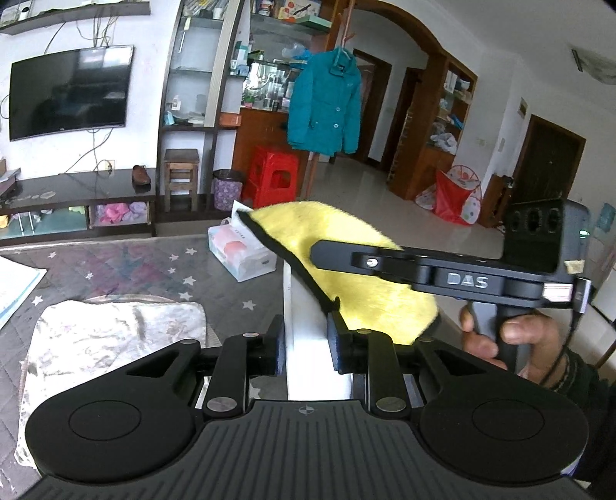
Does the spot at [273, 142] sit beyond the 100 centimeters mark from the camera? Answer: yes
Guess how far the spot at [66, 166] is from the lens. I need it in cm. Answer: 162.9
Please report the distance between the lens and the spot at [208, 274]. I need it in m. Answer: 0.513
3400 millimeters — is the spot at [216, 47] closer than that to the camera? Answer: yes
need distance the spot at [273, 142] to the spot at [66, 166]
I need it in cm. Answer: 181.1
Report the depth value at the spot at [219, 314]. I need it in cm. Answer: 43.7
